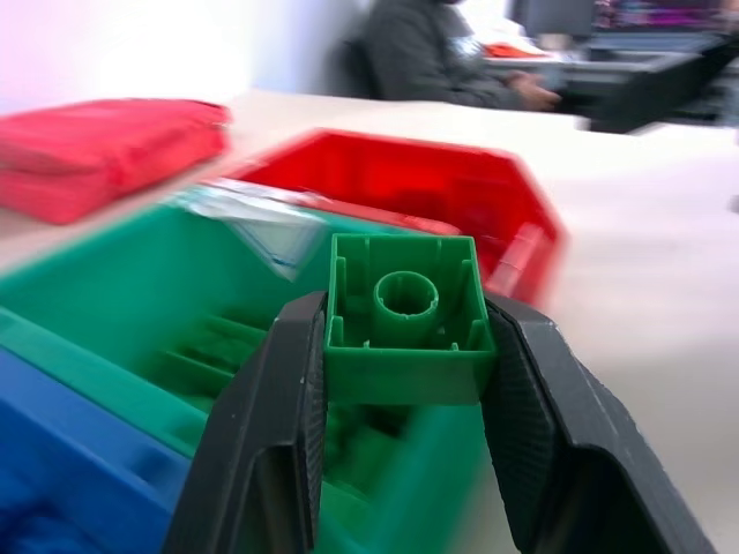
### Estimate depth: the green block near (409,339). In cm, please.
The distance from the camera to the green block near (409,339) is 9.6 cm.

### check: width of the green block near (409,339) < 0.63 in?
no

